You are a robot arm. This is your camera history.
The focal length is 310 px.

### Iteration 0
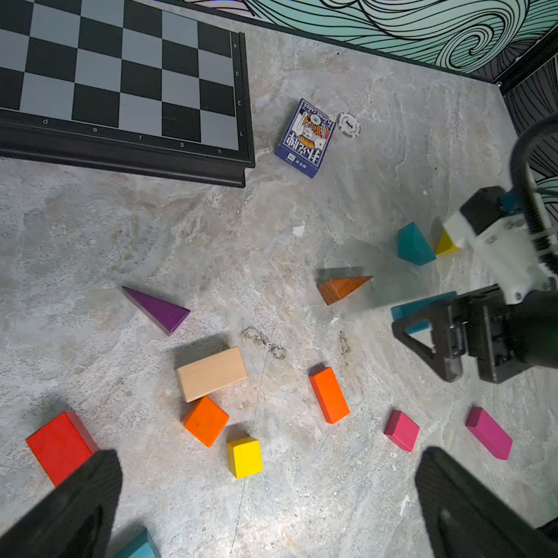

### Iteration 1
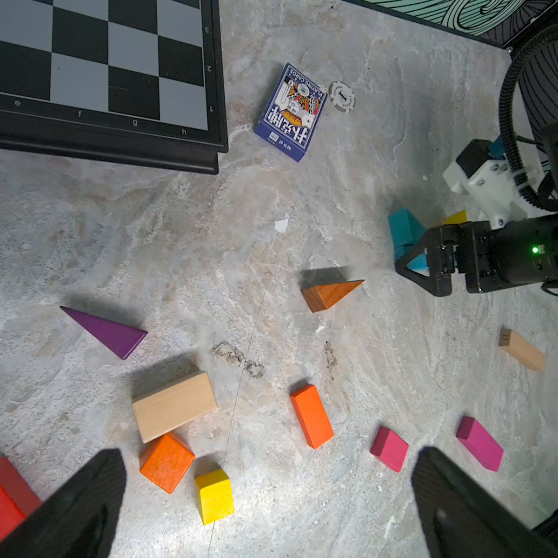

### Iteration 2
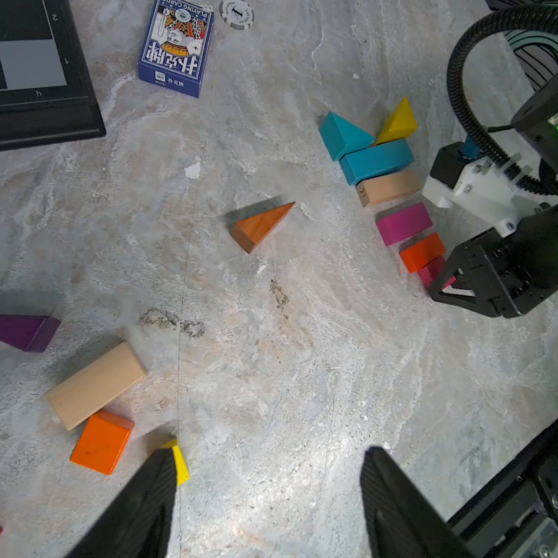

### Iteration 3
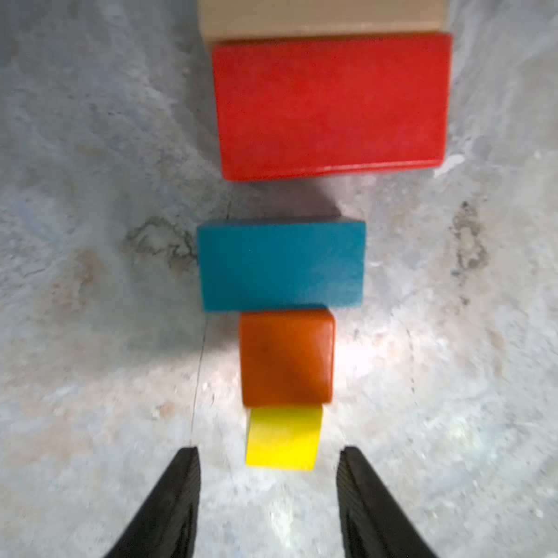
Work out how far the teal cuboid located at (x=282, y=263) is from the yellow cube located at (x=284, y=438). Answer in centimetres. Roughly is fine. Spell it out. six centimetres
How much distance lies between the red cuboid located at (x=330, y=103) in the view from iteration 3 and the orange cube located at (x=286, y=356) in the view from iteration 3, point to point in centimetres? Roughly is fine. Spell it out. seven centimetres
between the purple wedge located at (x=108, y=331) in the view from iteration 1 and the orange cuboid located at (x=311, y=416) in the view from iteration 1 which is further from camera the orange cuboid
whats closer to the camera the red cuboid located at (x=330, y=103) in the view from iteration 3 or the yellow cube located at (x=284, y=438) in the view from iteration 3 the red cuboid
